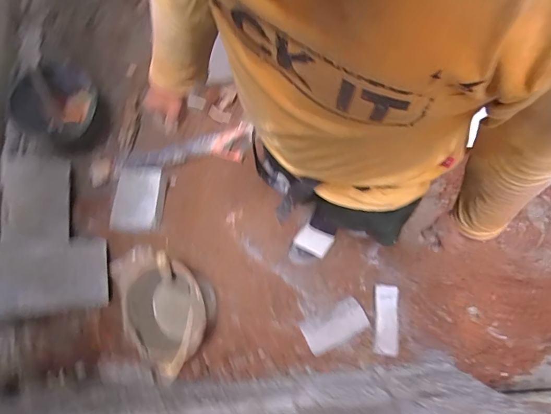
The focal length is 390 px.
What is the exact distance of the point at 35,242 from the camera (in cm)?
121.3

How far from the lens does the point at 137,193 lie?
1.387 metres

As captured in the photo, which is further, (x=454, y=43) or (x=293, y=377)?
(x=293, y=377)

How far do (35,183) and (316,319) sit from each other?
3.304 feet

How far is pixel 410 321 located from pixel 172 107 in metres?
1.008

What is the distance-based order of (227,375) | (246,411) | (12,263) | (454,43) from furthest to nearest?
(227,375) → (12,263) → (246,411) → (454,43)

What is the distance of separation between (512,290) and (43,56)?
1865 mm

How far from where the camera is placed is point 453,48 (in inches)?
8.41

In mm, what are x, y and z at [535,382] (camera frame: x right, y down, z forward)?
(810, 545, 1228)

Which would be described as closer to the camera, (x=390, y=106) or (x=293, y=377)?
(x=390, y=106)

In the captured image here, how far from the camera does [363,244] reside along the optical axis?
1.316m

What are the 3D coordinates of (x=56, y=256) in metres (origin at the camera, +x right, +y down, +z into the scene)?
(-0.690, 0.157, 1.242)

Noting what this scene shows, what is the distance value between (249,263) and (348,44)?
3.619 feet

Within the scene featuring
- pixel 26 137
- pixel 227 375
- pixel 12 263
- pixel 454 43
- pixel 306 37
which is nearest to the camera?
pixel 454 43

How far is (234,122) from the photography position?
4.635 feet

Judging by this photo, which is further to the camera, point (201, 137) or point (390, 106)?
point (201, 137)

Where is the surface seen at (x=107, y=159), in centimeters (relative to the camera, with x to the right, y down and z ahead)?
(-61.4, -17.5, 144.1)

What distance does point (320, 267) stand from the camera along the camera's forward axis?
129.5 centimetres

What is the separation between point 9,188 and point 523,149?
1409 millimetres

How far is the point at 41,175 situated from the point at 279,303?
889 millimetres

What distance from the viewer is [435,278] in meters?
1.272

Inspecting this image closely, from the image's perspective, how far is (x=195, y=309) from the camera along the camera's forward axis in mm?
1101

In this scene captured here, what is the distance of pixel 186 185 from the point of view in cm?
140.0
